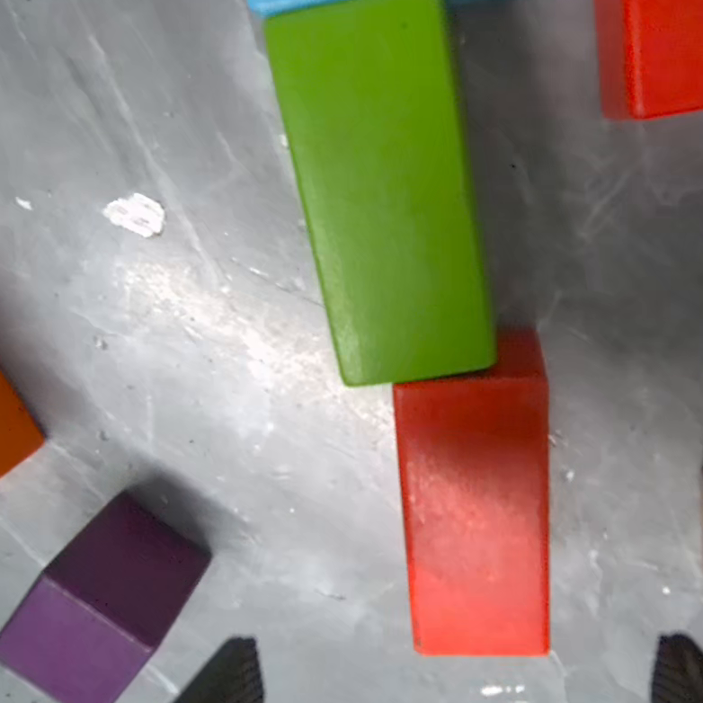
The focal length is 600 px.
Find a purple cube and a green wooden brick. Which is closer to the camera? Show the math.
Purple cube: pixel (84, 630), depth ≈ 13.2 cm
Green wooden brick: pixel (360, 57), depth ≈ 9.7 cm
Depths: 9.7 < 13.2
Answer: green wooden brick
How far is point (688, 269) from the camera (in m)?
0.132
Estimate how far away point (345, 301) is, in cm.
10.9
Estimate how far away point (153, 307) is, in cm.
14.2
